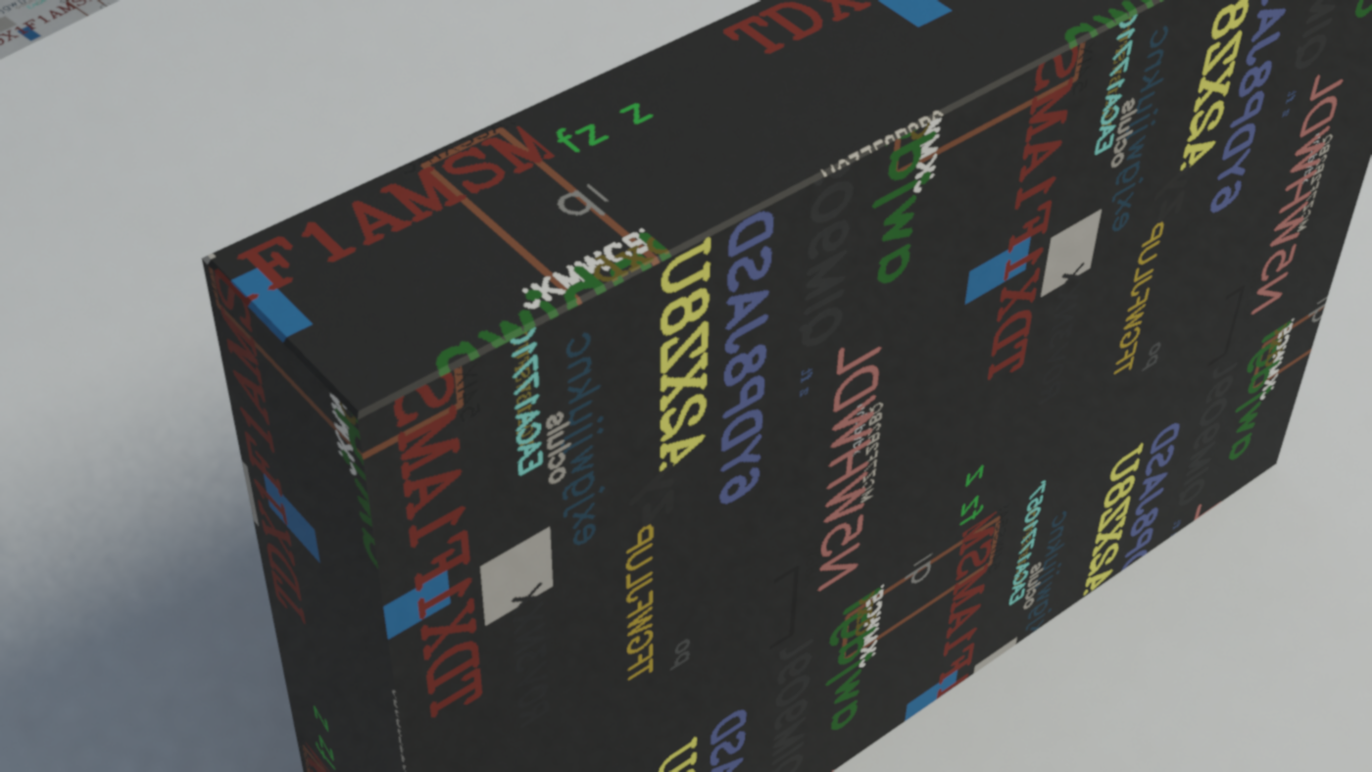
Estimate the distance from the camera to the point at <367, 571>. Use a full sentence. Relative to the camera, the point at <367, 571> sits at a depth of 35.7 centimeters.
what depth is the point at <900, 25> at
Use a full sentence. From where the picture was taken, the point at <900, 25> is about 40.2 centimeters away.
Determine whether the point at <937, 207> is located at a distance greater than 20 centimeters from the camera. Yes or no? yes
Seen from the camera, which is farther off, the point at <699, 708> or the point at <258, 258>? Use a full sentence. Of the point at <699, 708> and the point at <258, 258>, the one sitting further away is the point at <699, 708>.
the depth at the point at <781, 449>? Use a full sentence. In this image, the depth of the point at <781, 449> is roughly 41.4 centimeters.
The point at <367, 571> to the point at <900, 25>, how far? Use a full sentence. The distance of the point at <367, 571> from the point at <900, 25> is about 14.6 centimeters.
